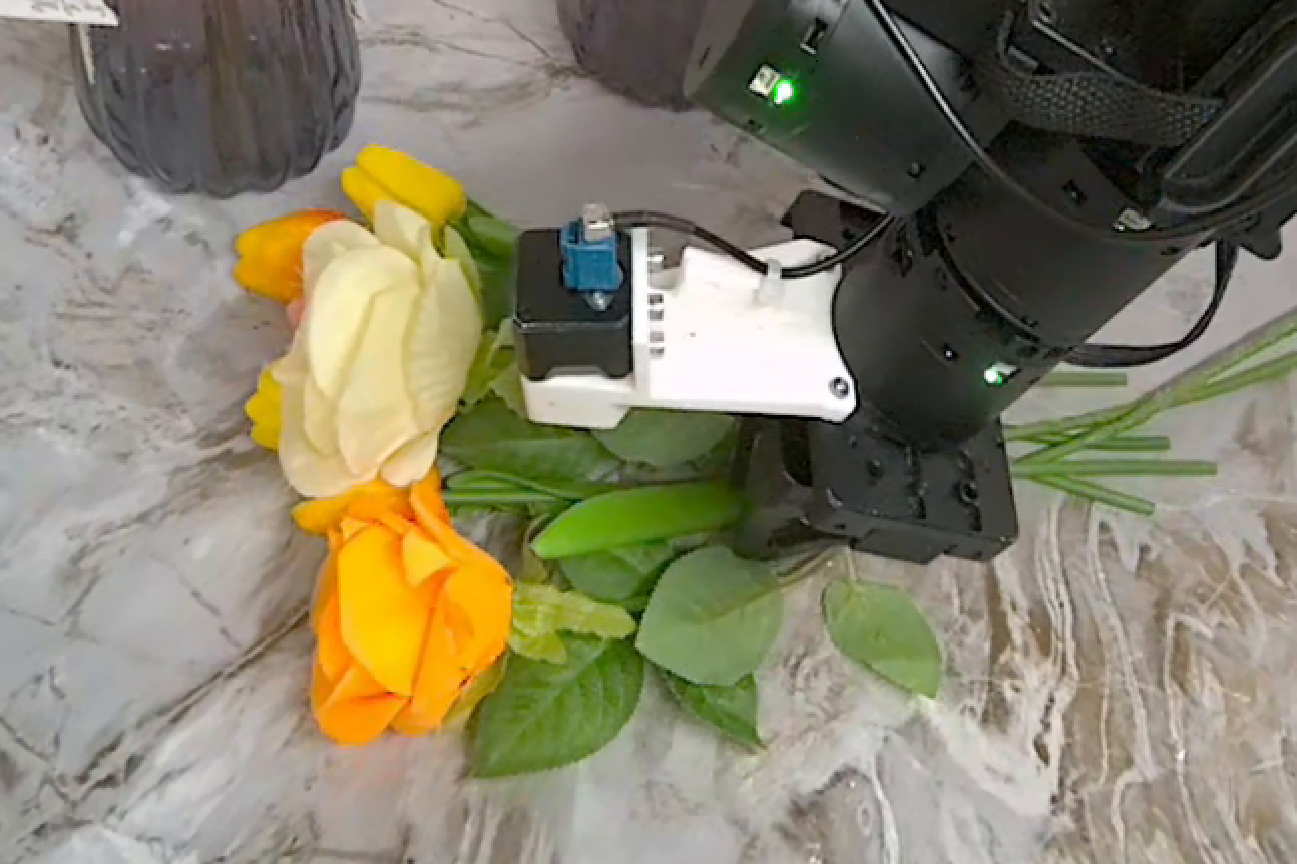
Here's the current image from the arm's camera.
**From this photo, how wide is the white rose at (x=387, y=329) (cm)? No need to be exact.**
That'd be about 5 cm.

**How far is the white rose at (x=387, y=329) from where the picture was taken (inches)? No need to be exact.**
Roughly 16 in.

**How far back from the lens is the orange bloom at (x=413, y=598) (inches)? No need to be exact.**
About 15 in from the camera.

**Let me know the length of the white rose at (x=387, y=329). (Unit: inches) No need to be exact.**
I make the white rose at (x=387, y=329) about 3 in.

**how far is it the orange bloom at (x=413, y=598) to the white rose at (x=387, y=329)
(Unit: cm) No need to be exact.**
It comes to 7 cm.

